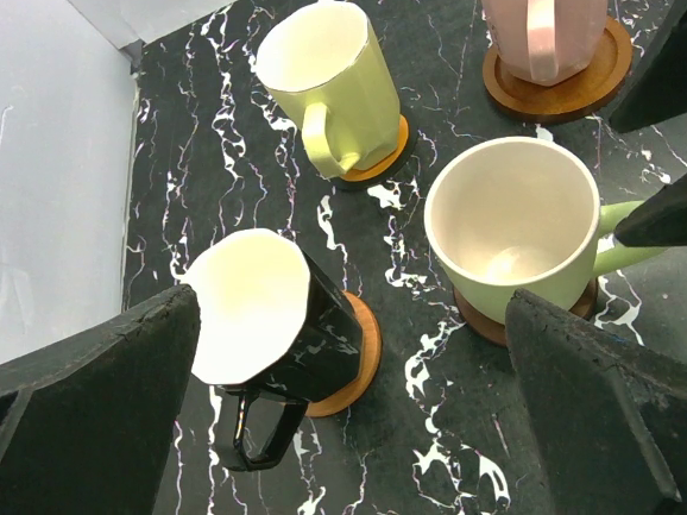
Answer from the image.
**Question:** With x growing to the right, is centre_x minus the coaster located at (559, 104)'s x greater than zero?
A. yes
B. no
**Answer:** B

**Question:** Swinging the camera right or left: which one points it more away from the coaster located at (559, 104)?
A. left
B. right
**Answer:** A

